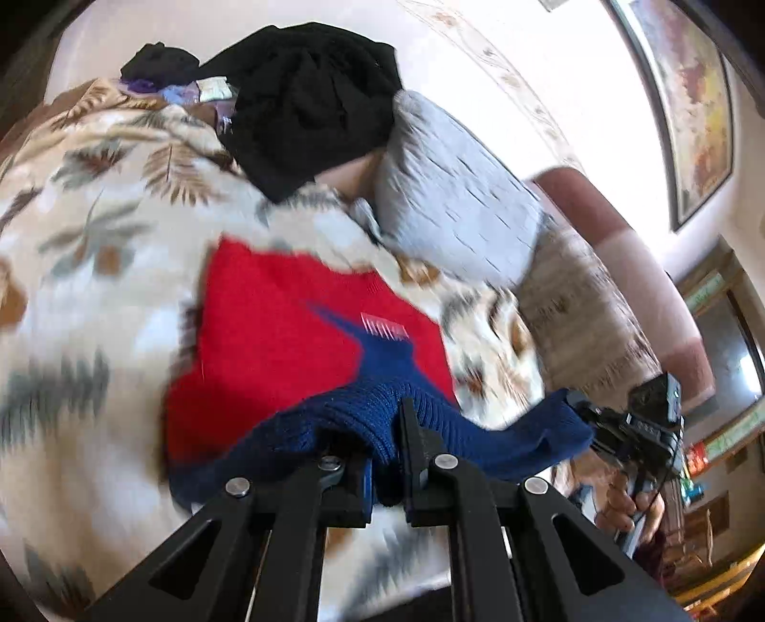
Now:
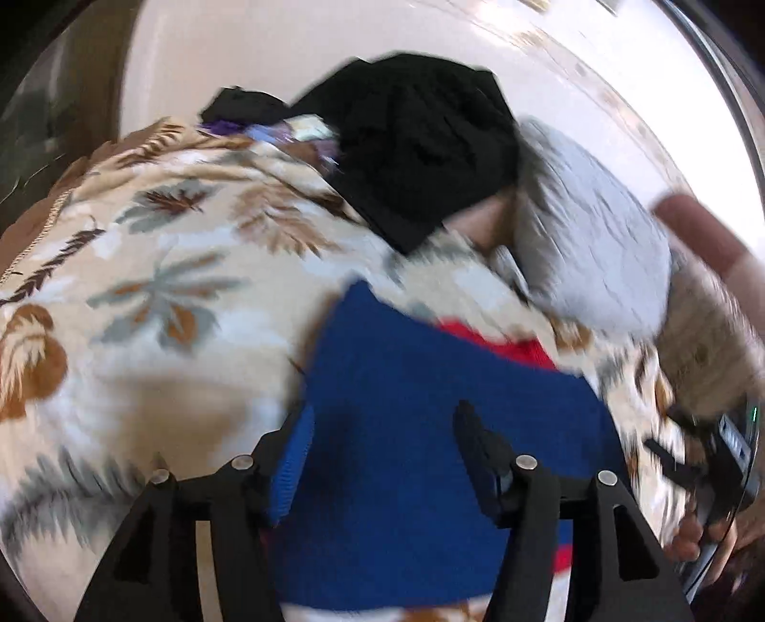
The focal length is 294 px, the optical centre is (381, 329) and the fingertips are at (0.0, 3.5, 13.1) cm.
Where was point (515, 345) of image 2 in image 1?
[359, 275]
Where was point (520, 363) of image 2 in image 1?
[362, 290]
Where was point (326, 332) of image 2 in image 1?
[209, 263]
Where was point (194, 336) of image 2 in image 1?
[117, 269]
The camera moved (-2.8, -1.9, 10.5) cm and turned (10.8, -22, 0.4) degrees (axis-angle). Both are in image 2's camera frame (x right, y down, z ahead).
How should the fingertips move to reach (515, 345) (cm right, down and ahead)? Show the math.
Same point in image 1: (359, 275)
Lens distortion: too large to triangulate
Depth by eye ≈ 33.4 cm
Right of the camera ≈ 16.4 cm
Down from the camera ≈ 1.9 cm
From the fingertips = (right, down, depth) − fingertips = (16.4, 1.9, 33.4) − (0.0, 3.5, 13.1) = (16.4, -1.6, 20.3) cm
Between the fingers? no
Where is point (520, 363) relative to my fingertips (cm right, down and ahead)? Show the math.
Same point in image 1: (362, 290)
Lens distortion: too large to triangulate
Depth by eye ≈ 30.2 cm
Right of the camera ≈ 15.7 cm
Down from the camera ≈ 3.8 cm
From the fingertips = (right, down, depth) − fingertips = (15.7, 3.8, 30.2) − (0.0, 3.5, 13.1) = (15.7, 0.3, 17.1) cm
Between the fingers? no
